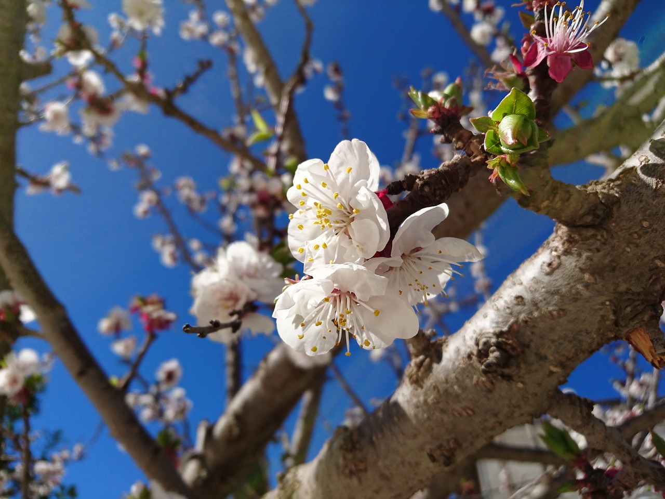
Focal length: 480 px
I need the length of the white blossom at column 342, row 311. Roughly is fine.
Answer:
1 inch.
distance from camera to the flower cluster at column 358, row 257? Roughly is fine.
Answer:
4 inches.
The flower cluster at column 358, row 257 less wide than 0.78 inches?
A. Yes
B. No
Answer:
B.
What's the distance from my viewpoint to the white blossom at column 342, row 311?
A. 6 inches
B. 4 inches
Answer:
B.
